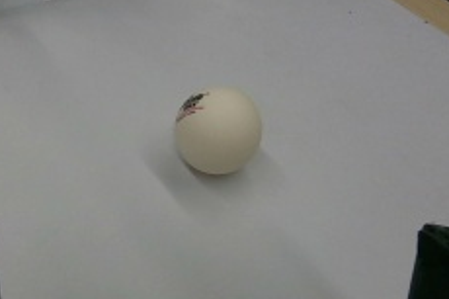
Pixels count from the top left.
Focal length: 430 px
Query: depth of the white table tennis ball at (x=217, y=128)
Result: 0.178 m
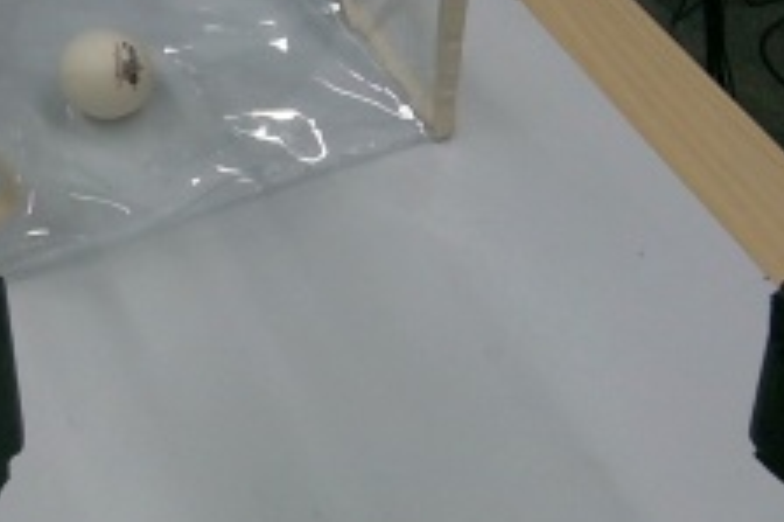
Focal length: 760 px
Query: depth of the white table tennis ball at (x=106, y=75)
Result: 0.325 m
